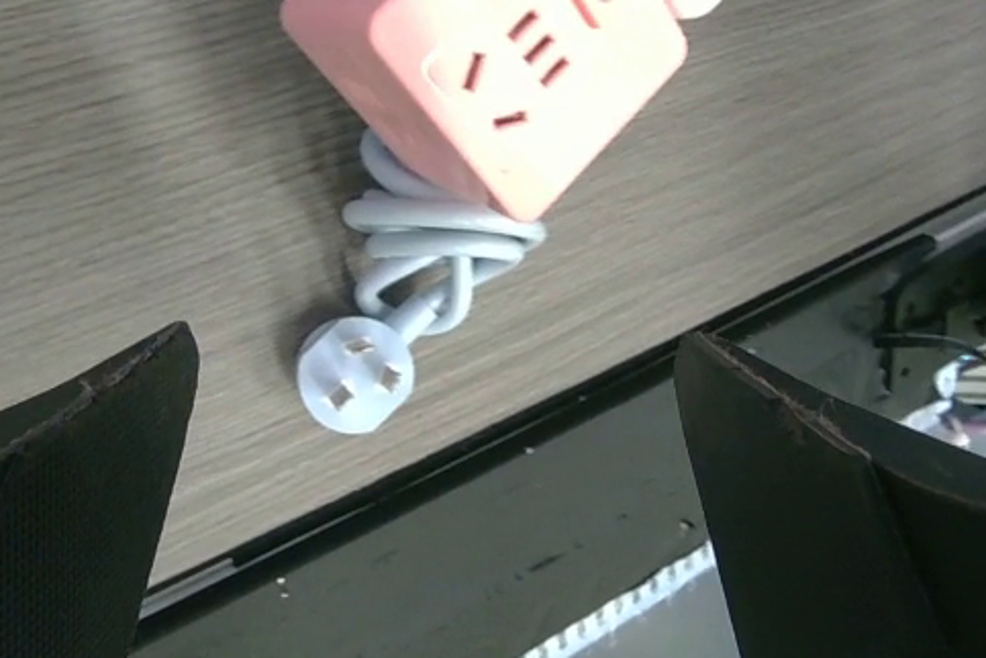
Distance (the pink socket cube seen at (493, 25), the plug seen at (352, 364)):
12.7 centimetres
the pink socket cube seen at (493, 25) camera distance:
15.9 centimetres
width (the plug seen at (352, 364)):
3.7 centimetres
